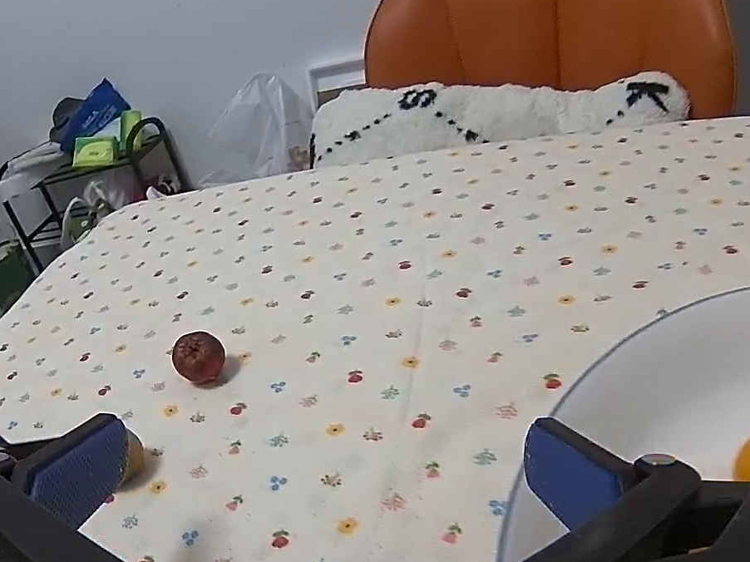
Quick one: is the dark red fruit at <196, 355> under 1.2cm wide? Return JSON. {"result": false}
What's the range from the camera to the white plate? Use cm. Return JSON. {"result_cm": 18.5}
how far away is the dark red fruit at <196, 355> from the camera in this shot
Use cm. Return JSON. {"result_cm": 29.8}
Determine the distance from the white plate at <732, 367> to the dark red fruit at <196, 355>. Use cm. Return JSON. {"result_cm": 23.6}
